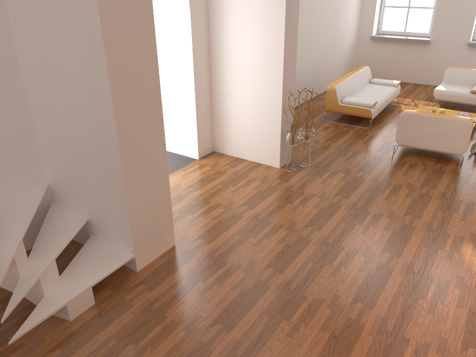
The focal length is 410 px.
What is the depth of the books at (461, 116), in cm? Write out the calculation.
Endpoints: (453, 115), (471, 116)
Physical size ~ 30.1 cm
Size in pixels = sqrt((471 - 453)**2 + (116 - 115)**2) = 18 px
Depth = focal length * physical size / size in pixels = 410 * 30.1 / 18 = 685.6 cm
